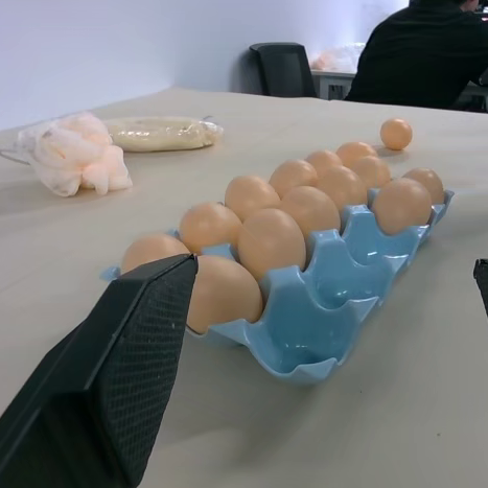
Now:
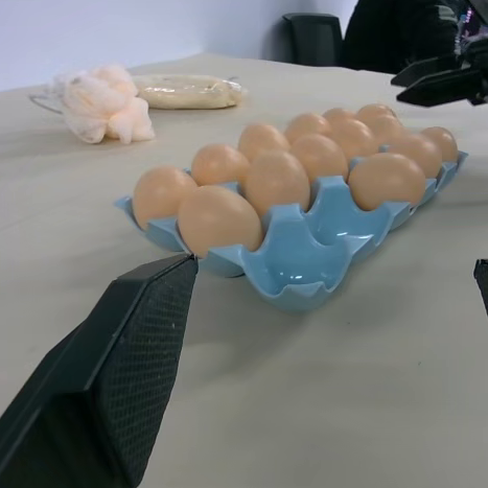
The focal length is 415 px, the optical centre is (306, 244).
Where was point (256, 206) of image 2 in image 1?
[253, 271]
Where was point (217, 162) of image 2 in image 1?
[207, 222]
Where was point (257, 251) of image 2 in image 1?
[259, 321]
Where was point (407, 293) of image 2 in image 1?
[413, 349]
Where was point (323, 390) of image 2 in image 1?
[344, 475]
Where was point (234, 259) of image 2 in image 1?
[238, 338]
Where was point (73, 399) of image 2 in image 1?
on the gripper
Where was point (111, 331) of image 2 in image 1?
on the gripper
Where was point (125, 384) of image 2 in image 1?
on the gripper
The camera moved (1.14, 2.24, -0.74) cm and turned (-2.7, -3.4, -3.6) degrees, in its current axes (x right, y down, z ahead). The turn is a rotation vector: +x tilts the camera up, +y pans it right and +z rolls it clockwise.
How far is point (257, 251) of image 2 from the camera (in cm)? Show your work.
Same point in image 1: (259, 321)
Lens distortion: small
Corrected for the turn = (259, 321) rotated by (2.7, 3.4, 3.6) degrees = (280, 298)
Disparity in y = 298 - 251 = 47 px
Pixels from centre = 298 - 244 = 54 px
Depth = (focal length * move down - pixels from centre * move ahead) / disparity = (415 * 2.24 - 54 * (-0.74)) / 47 = (929.6 - (-39.96)) / 47 = 969.56 / 47 = 20.6 cm
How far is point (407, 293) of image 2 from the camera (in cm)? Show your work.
Same point in image 1: (413, 349)
Lens distortion: small
Corrected for the turn = (413, 349) rotated by (2.7, 3.4, 3.6) degrees = (432, 337)
Disparity in y = 337 - 293 = 44 px
Pixels from centre = 337 - 244 = 93 px
Depth = (focal length * move down - pixels from centre * move ahead) / disparity = (415 * 2.24 - 93 * (-0.74)) / 44 = (929.6 - (-68.82)) / 44 = 998.42 / 44 = 22.7 cm
